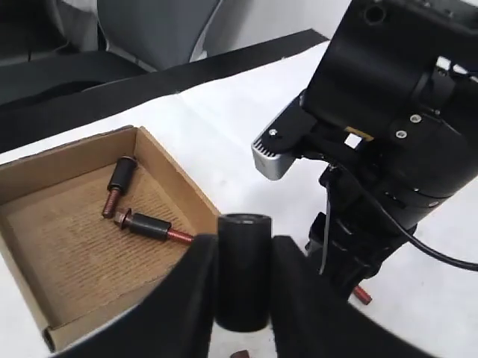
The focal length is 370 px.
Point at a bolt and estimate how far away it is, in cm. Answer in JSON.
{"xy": [120, 180], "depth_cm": 36.0}
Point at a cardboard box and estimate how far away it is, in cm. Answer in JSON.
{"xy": [80, 270], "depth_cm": 30.6}
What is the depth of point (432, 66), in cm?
17.5
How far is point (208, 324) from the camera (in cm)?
9.7
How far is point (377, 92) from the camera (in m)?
0.18
